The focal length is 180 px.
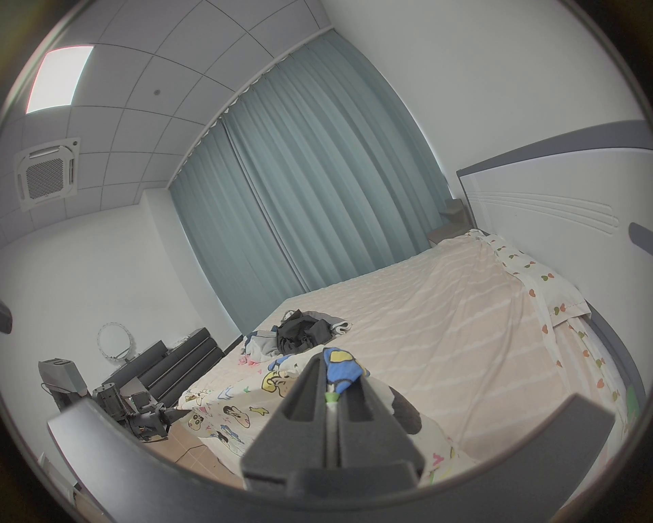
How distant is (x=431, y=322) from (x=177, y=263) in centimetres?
304.7

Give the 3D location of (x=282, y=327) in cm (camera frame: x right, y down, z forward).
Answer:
(-22.8, 34.3, 87.2)

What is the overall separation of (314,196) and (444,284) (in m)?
1.394

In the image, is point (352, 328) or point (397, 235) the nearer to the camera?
point (352, 328)

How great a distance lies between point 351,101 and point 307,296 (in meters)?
1.910

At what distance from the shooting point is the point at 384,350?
580mm

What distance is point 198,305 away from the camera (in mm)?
2226

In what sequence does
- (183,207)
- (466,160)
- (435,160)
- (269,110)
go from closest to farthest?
(466,160)
(435,160)
(269,110)
(183,207)

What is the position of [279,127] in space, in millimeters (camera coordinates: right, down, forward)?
(-487, -1387, 1529)

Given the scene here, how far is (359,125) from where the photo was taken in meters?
1.341

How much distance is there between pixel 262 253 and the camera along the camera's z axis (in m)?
2.049

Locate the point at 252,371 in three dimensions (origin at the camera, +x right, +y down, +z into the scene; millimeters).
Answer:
(-399, 596, 816)

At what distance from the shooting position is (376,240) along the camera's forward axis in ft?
5.340

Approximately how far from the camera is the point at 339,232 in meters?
1.706

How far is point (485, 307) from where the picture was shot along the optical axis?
1.247ft

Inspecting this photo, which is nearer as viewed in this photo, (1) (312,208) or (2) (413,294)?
(2) (413,294)

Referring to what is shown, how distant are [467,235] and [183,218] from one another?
3598 millimetres

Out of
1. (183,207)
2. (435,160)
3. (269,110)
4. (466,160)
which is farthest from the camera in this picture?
(183,207)

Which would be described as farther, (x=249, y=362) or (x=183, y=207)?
(x=183, y=207)

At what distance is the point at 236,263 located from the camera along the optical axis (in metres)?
2.228

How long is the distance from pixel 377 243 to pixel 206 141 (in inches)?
101.11

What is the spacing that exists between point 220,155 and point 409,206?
227.9 centimetres

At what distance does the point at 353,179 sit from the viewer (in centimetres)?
151.2
